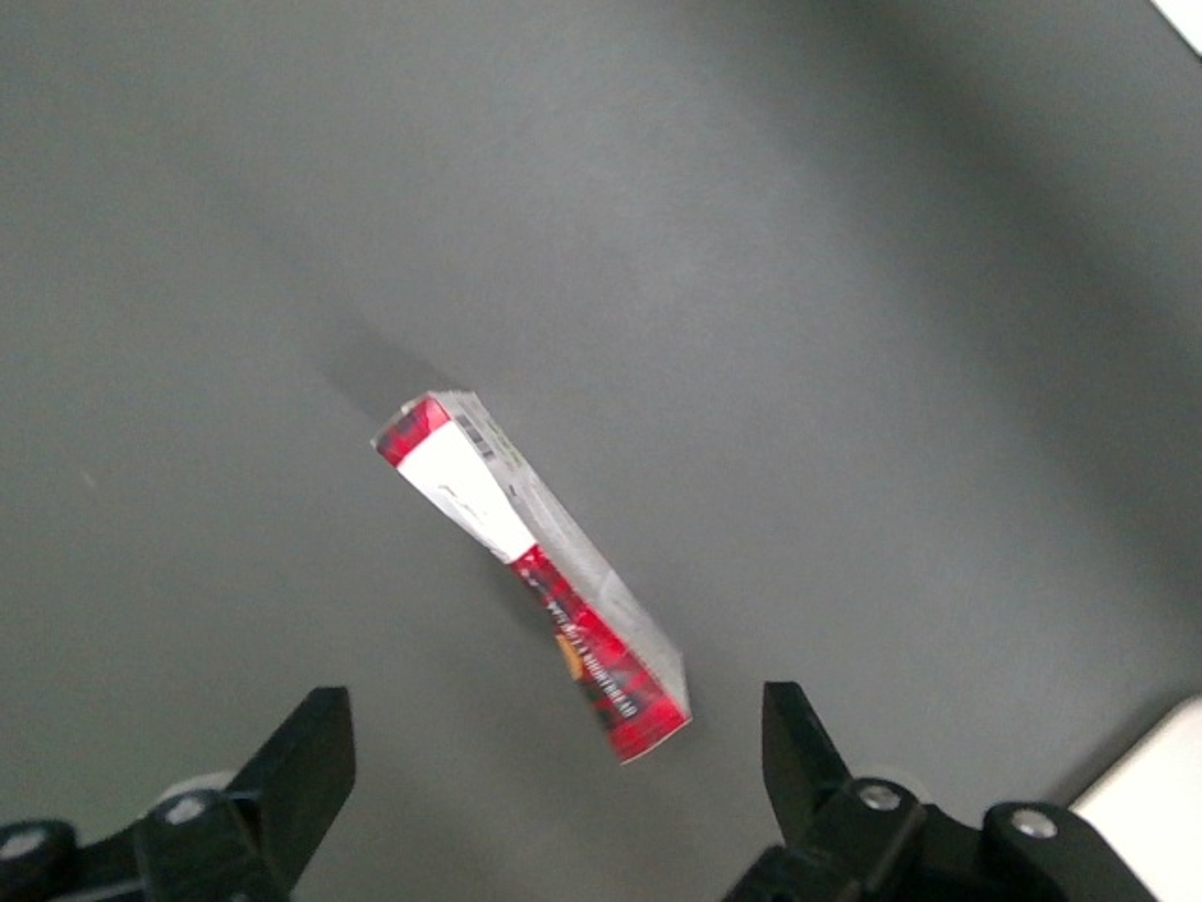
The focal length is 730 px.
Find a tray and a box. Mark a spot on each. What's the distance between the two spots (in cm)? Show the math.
Tray: at (1169, 760), depth ≈ 44.6 cm
Box: at (530, 574), depth ≈ 36.0 cm
Offset across the image ≈ 40.4 cm
Depth offset = 44.6 - 36.0 = 8.6 cm
Distance = sqrt(offset across the image^2 + depth offset^2) = sqrt(40.4^2 + 8.6^2) = 41.3 cm
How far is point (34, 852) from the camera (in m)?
0.095
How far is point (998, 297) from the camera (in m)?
0.434
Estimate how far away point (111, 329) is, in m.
0.467
